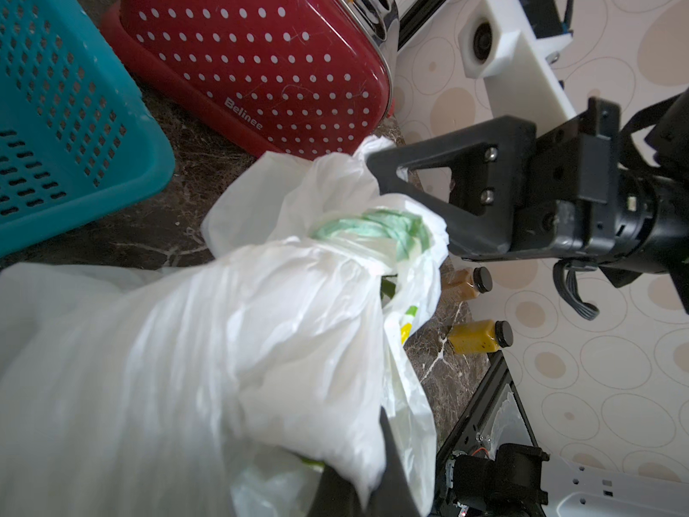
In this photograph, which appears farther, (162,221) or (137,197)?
(162,221)

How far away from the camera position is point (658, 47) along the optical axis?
408mm

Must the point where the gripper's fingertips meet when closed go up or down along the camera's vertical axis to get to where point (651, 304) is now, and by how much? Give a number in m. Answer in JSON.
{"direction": "down", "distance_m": 0.026}

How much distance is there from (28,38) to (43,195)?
0.106 meters

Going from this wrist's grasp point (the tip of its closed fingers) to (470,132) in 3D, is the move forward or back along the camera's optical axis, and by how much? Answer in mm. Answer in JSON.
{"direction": "forward", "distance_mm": 51}

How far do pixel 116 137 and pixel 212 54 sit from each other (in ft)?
0.402

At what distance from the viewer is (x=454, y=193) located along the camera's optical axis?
17.6 centimetres

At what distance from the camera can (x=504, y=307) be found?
655mm

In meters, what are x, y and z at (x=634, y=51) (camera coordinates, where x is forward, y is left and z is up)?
(0.426, -0.455, 0.304)

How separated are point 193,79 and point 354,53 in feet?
0.567

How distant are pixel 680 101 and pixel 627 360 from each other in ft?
1.939

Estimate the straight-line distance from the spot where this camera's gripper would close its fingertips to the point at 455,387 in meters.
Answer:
0.510

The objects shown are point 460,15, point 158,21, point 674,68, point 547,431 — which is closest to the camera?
point 158,21

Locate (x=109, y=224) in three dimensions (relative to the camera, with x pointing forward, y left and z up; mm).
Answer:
(275, 212, 29)

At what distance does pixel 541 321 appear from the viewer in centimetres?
60.8

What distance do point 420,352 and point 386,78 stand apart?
1.286 feet

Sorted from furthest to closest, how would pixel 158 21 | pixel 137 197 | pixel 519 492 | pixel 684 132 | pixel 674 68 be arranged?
pixel 674 68 > pixel 519 492 > pixel 158 21 > pixel 137 197 > pixel 684 132

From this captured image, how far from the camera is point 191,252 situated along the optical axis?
31.1 cm

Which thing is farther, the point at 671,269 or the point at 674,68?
the point at 674,68

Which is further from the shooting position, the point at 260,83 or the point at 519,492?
the point at 519,492

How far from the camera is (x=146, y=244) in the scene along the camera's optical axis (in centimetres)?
28.9

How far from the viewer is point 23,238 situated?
0.162 m

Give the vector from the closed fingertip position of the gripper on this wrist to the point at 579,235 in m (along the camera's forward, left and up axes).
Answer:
(0.023, -0.095, 0.060)

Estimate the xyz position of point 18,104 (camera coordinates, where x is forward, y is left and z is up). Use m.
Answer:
(0.253, 0.266, 0.119)

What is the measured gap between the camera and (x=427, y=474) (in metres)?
0.108

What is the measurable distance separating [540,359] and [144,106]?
2.565ft

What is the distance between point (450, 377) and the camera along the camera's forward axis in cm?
52.8
